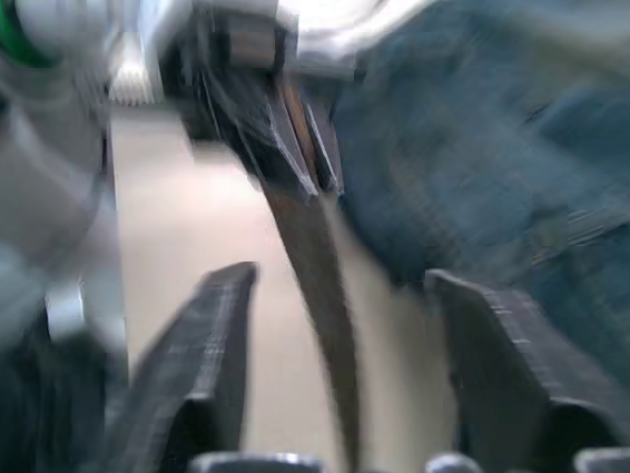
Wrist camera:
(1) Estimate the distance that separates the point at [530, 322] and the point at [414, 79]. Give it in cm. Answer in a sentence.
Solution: As the crow flies, the point at [530, 322] to the point at [414, 79] is 28 centimeters.
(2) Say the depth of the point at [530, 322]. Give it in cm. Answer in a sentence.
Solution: The estimated depth of the point at [530, 322] from the camera is 7 centimeters.
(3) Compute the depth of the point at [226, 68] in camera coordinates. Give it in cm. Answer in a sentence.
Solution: The camera is separated from the point at [226, 68] by 16 centimeters.
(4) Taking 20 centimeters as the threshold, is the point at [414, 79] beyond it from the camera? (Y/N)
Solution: Y
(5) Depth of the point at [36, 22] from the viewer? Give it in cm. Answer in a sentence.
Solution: In this image, the depth of the point at [36, 22] is roughly 23 centimeters.
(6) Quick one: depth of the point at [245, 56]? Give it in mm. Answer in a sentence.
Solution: The z-distance from the camera to the point at [245, 56] is 157 millimeters.
